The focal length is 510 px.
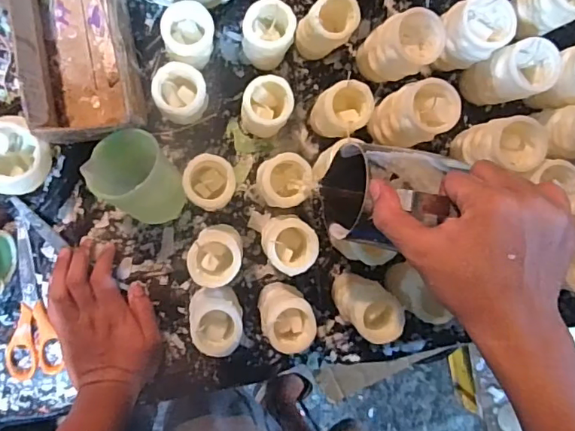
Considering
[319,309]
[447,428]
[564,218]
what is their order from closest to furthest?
[564,218] → [319,309] → [447,428]

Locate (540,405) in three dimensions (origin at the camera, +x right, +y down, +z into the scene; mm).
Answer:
(160, 118, 336)

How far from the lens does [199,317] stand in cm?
50.0

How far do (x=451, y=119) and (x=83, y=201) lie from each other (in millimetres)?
411

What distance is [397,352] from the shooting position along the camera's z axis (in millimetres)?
640

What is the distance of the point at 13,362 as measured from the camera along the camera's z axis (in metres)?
0.568

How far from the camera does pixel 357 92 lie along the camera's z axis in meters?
0.505

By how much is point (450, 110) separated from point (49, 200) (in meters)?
0.446

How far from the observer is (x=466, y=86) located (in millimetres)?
620

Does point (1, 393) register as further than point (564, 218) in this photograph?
Yes

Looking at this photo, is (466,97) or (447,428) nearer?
(466,97)

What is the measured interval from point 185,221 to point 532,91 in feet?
1.361

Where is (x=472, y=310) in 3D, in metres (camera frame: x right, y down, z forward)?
(0.122, 0.060, 0.344)

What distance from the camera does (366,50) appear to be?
0.563m

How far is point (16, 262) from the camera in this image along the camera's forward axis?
1.832 feet

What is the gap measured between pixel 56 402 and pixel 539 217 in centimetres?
53.1

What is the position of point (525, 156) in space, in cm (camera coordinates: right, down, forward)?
(25.8, -6.7, 54.6)

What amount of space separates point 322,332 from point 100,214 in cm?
29.4

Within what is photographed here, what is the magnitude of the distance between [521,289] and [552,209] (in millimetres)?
58

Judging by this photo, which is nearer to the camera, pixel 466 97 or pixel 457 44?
pixel 457 44

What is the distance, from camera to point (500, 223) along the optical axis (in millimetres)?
330

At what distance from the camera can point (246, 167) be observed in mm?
598

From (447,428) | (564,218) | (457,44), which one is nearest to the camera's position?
(564,218)
